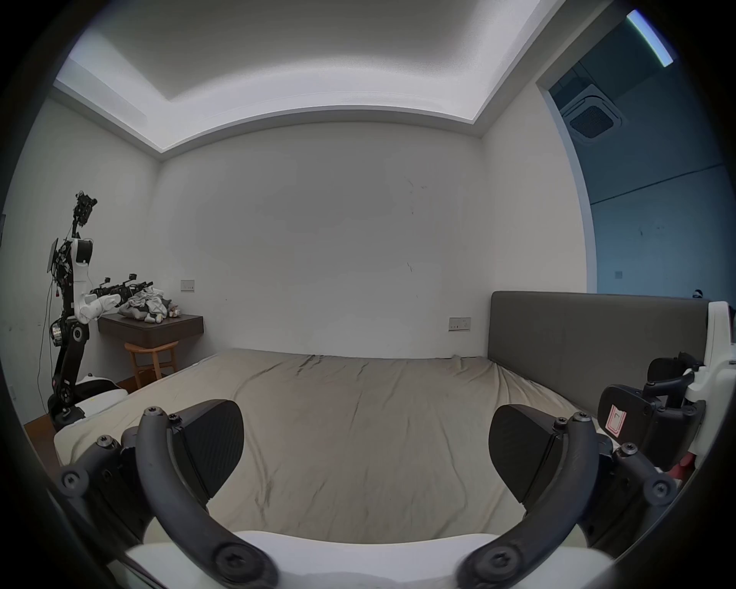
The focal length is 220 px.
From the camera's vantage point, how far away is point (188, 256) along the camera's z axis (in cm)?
141.4

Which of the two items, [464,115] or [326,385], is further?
[464,115]

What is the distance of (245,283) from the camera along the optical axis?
56.69 inches

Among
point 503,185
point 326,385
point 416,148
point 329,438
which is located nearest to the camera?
point 329,438

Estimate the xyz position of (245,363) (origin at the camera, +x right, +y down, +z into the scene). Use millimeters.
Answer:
(-769, 423, 1182)

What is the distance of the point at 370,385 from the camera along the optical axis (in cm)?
104.9

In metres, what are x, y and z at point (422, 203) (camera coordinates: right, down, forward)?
(0.388, -0.658, 1.449)

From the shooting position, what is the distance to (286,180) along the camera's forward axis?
1415 mm

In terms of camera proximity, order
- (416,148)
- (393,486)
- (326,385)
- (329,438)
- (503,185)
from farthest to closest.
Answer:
1. (416,148)
2. (503,185)
3. (326,385)
4. (329,438)
5. (393,486)

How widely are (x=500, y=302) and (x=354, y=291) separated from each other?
1.014m

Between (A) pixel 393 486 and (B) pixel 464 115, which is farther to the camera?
(B) pixel 464 115

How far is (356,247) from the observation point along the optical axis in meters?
1.452

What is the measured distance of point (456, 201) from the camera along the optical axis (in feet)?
4.768

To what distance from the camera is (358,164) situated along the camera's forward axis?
142.4cm

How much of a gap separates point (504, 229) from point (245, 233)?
1896mm

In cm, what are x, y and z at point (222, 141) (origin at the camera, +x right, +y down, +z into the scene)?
(-133.3, -141.0, 137.3)

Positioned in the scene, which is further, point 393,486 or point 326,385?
point 326,385

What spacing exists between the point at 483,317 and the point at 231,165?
2.384 meters

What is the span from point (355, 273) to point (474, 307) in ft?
2.944

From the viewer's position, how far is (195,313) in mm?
1435

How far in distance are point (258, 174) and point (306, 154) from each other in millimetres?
403

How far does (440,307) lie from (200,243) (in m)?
1.952

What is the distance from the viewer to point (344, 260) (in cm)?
145.3
